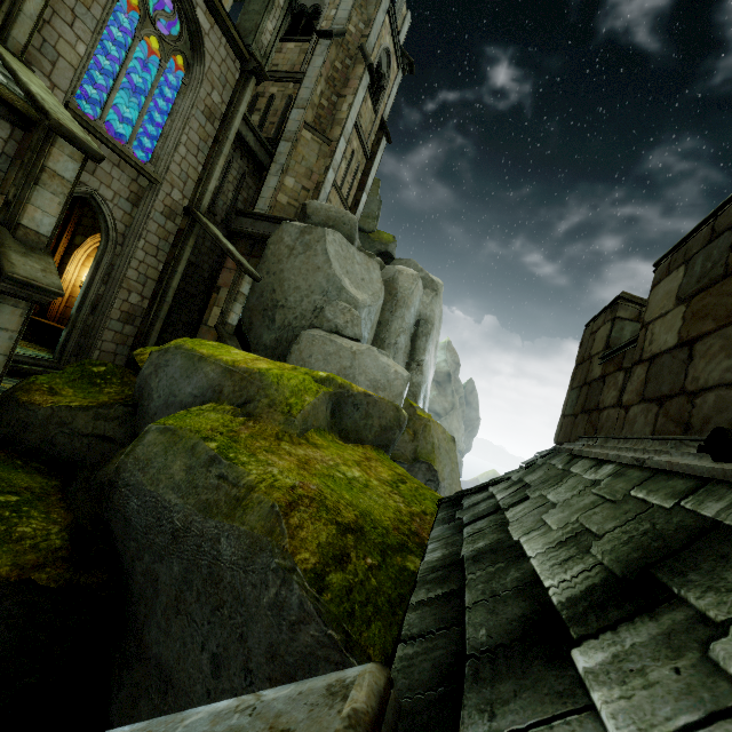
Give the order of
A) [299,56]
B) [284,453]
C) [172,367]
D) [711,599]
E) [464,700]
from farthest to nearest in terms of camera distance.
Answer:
[299,56] > [172,367] > [284,453] > [464,700] > [711,599]

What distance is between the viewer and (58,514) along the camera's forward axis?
17.6 feet

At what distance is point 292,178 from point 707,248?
16.8 meters

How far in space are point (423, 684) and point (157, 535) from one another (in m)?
4.02

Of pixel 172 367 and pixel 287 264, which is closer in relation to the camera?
pixel 172 367

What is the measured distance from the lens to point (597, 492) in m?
2.33

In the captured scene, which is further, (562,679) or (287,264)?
(287,264)

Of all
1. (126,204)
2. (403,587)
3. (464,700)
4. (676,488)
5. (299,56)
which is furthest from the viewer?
(299,56)

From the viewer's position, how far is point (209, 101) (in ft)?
43.0

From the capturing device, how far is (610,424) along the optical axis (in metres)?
3.60

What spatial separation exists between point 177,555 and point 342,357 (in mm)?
8650

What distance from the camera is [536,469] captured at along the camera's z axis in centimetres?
411

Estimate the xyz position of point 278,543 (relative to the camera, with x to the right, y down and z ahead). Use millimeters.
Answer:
(-788, 1601, 3295)

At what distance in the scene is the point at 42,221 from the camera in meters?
6.75

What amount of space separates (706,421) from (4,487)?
327 inches

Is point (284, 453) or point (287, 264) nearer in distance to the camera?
point (284, 453)

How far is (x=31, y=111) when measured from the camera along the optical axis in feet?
21.2

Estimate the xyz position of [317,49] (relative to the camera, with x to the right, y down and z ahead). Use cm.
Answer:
(-224, -1458, 1688)

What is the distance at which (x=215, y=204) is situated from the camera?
49.4 ft

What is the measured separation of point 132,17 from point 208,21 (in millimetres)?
4038

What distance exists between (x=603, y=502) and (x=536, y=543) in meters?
0.46

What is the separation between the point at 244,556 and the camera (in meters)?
3.45

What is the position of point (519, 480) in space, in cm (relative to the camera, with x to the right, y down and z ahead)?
(176, 131, 418)
